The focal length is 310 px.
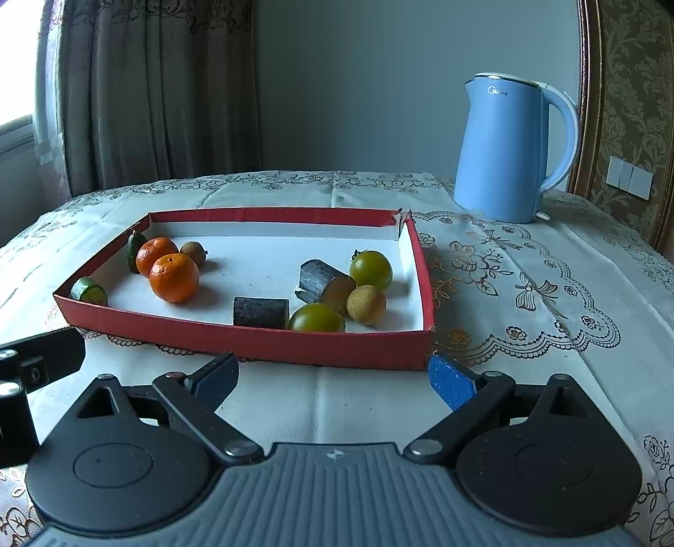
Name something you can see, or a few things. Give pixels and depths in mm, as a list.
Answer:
- blue kettle (506,152): 392 mm
- worktop (527,335): 222 mm
- red tray (252,335): 183 mm

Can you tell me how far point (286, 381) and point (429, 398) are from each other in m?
0.09

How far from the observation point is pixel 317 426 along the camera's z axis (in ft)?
0.54

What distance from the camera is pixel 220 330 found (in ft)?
0.60

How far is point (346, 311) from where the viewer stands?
23.9 cm

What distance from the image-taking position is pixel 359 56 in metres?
0.97

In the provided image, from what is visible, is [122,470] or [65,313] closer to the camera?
[122,470]

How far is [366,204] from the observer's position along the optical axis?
1.517 ft

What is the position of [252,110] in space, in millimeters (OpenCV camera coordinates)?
(-349, -735, 1193)

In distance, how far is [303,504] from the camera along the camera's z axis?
4.2cm

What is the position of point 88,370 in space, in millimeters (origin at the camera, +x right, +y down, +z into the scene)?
(-187, 69, 179)

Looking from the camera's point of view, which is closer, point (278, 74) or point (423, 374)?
point (423, 374)

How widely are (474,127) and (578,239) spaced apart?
0.815 ft

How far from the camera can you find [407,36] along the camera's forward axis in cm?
88.4

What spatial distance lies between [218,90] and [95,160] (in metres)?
0.60

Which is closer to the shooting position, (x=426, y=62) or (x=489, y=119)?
(x=489, y=119)

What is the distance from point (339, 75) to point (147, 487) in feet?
4.24

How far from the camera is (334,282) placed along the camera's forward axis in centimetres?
22.9
